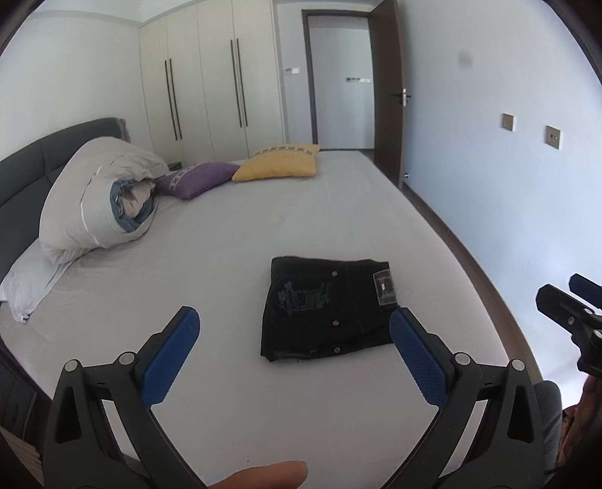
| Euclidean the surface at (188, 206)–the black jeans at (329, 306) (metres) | 0.87 |
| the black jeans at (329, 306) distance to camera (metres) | 0.52 |
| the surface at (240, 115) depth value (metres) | 2.19 |
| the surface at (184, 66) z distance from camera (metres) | 1.75 |
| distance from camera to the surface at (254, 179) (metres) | 1.24 |
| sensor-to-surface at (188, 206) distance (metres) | 1.04 |
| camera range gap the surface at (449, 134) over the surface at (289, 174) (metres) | 0.24 |
